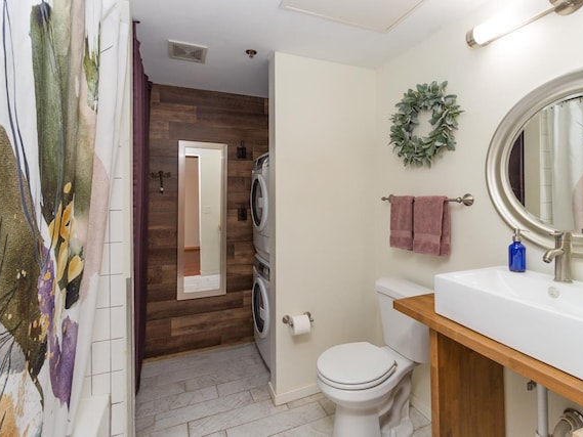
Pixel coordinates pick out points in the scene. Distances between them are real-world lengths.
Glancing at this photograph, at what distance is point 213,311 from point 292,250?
47.5 inches

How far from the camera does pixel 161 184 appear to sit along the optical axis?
254 cm

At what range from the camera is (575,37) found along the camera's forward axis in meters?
1.11

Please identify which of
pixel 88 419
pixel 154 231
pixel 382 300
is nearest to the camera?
pixel 88 419

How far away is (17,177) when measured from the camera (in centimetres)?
57

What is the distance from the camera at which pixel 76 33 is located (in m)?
0.81

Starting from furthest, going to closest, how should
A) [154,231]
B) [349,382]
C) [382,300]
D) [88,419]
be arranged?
[154,231] > [382,300] > [349,382] > [88,419]

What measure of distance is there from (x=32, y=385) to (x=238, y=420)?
150 cm

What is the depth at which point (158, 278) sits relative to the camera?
256cm

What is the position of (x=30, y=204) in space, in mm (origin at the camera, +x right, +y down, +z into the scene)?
(-532, -29, 614)

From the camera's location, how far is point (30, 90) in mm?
608

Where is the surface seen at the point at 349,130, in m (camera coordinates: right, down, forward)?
(0.43, -0.65, 2.15)

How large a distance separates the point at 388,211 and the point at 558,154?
3.29 ft

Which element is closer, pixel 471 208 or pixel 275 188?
pixel 471 208

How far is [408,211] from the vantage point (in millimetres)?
1804

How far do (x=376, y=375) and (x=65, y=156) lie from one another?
157 centimetres

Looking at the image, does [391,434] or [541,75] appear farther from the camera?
[391,434]

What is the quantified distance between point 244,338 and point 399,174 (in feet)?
6.70

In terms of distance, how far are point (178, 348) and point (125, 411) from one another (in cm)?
144

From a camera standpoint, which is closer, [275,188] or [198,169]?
[275,188]

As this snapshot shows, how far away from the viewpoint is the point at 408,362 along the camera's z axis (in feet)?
5.29

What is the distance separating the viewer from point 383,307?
1.78 metres

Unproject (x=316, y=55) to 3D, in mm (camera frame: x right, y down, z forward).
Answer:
(172, -1119, 2003)
